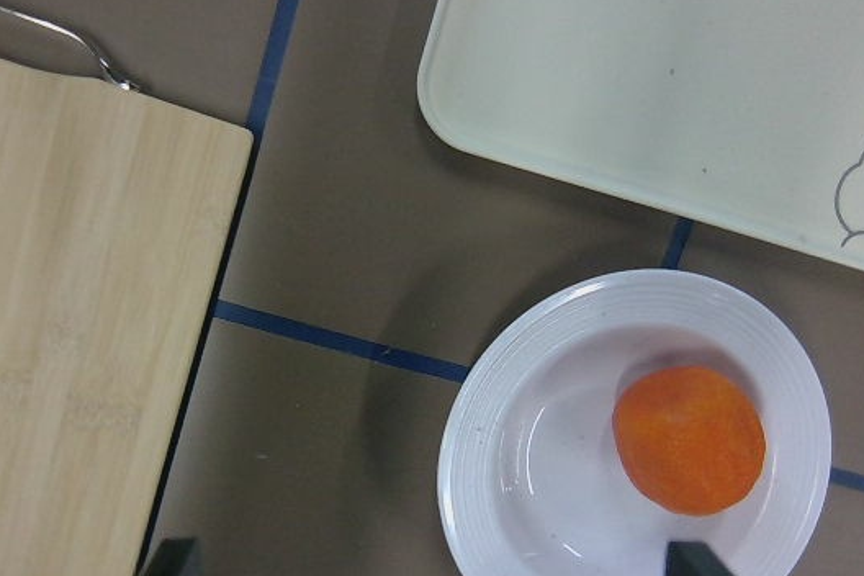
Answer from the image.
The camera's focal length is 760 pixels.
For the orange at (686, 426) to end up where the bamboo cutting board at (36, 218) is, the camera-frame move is 12.9in to the left, 4.1in up and 0.1in back.
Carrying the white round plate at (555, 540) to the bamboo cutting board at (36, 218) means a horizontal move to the left in the frame.
